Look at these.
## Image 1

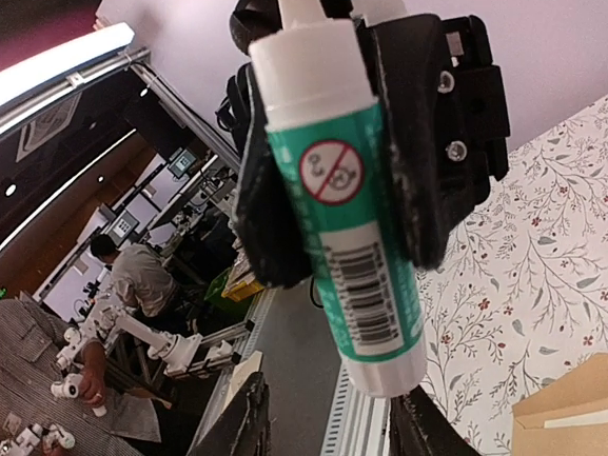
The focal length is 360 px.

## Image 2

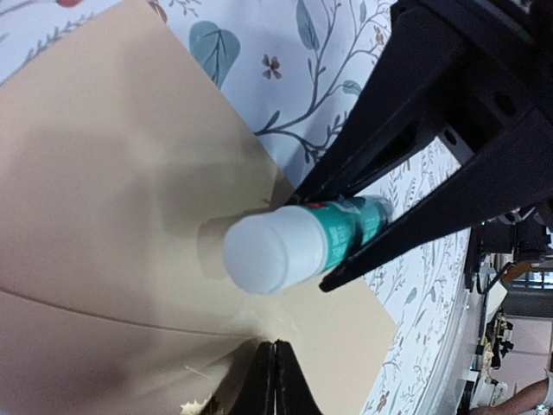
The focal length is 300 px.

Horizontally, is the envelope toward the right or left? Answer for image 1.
right

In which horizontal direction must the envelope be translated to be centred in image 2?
right

